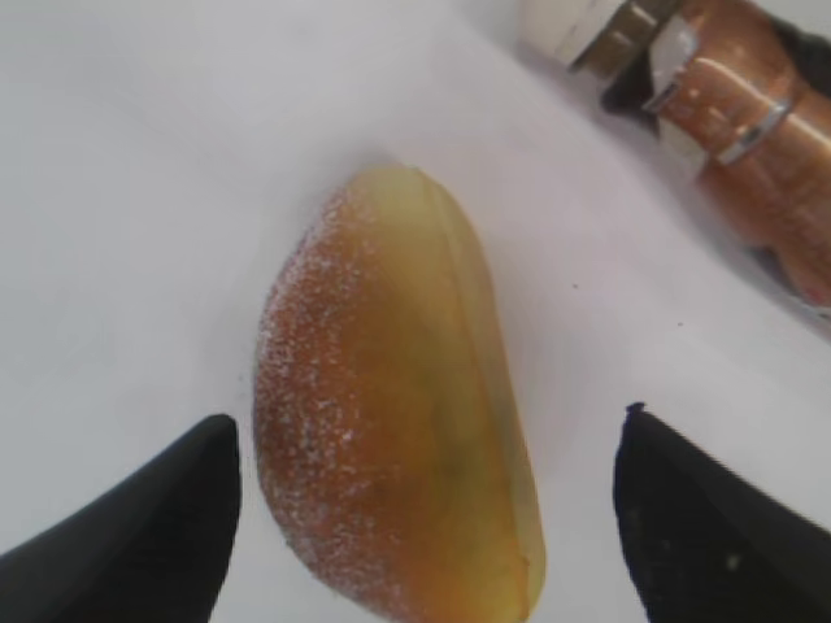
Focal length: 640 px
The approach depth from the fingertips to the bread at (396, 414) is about 9 millimeters.
